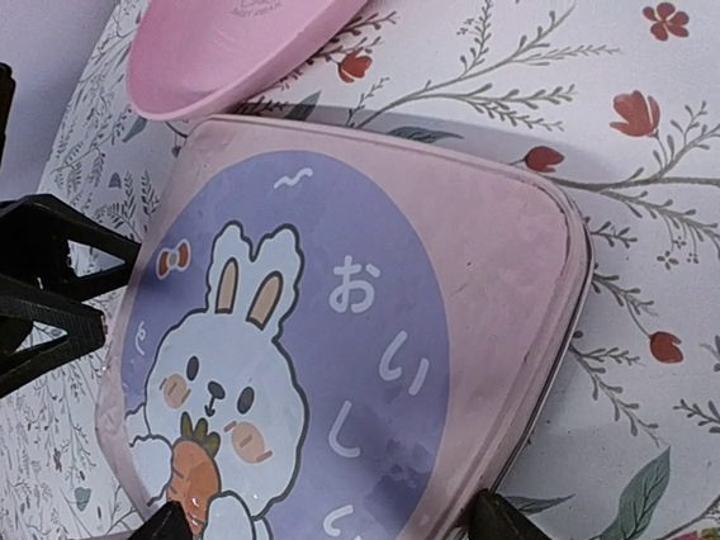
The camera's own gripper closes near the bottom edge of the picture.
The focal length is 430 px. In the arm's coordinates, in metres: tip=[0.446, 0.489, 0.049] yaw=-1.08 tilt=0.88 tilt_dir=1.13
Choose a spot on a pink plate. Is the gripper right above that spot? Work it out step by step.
Pink plate: pixel (202, 56)
Spot straight below the gripper: (373, 505)
Error right in the image ≈ -0.098 m
Error up in the image ≈ 0.216 m
Image right, in the arm's axes = (cos(yaw), sin(yaw)) = (cos(-1.08), sin(-1.08)) = (0.471, -0.882)
Image up, in the arm's axes = (-sin(yaw), cos(yaw)) = (0.882, 0.471)
Move = error right · image right + error up · image up = -0.098 · (0.471, -0.882) + 0.216 · (0.882, 0.471) = (0.144, 0.188) m
Target = tip + move = (0.446, 0.489) + (0.144, 0.188) = (0.590, 0.677) m
Length of the move = √(0.144² + 0.188²) = 0.237 m
Lined up (within 0.02 m)? 0.237 ≥ 0.02, so no
